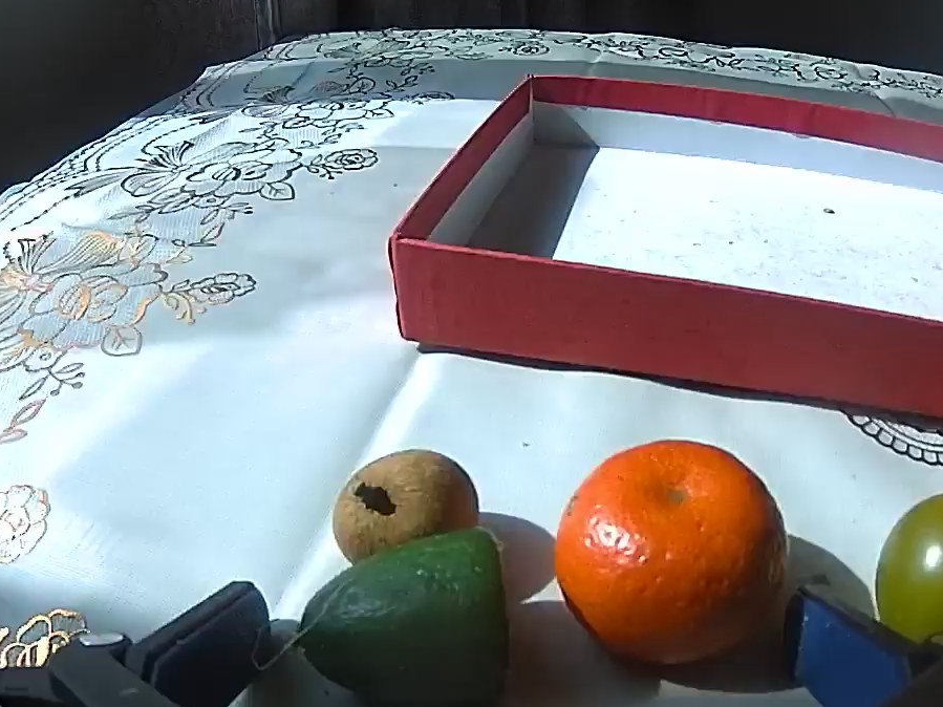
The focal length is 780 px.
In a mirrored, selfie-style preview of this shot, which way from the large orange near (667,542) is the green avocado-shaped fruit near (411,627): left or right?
right
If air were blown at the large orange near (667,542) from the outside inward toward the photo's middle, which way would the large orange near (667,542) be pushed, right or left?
left
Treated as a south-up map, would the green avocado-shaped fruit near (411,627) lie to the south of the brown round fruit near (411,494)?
no
